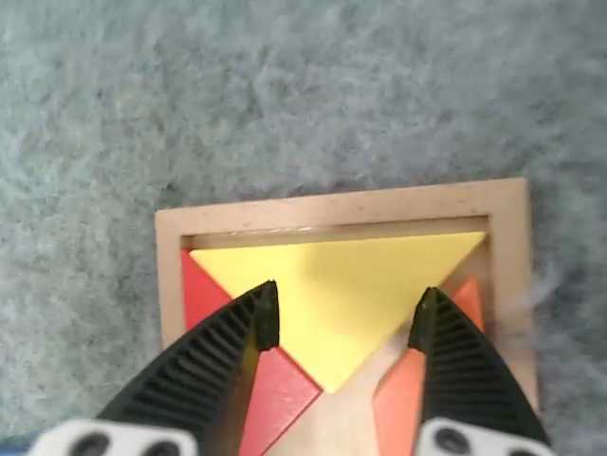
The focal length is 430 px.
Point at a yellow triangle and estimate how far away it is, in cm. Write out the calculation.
Position in the image: (346, 292)
Edge pixels: (337, 242), (346, 379)
Size in pixels = sqrt((346 - 337)^2 + (379 - 242)^2) = 137 px
Actual size: about 4.4 cm
Distance = focal length * actual size / size in pixels = 430 * 4.4 / 137 = 13.8 cm
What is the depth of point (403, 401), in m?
0.134
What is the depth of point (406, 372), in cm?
13.4
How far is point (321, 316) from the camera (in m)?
0.138
